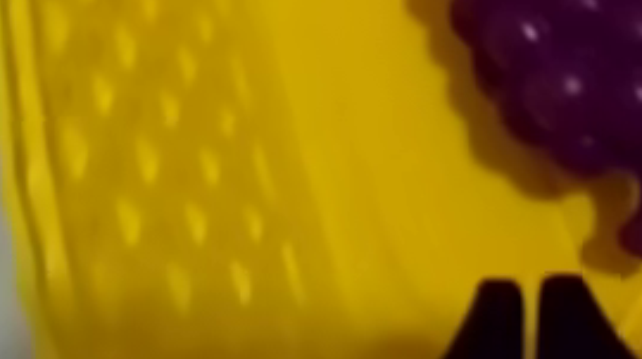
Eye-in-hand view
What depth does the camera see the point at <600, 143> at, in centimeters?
20
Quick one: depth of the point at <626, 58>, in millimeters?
191
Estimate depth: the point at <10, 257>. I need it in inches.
12
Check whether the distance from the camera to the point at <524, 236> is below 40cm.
yes
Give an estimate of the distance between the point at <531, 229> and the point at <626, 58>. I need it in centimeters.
5
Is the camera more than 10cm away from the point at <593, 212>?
yes
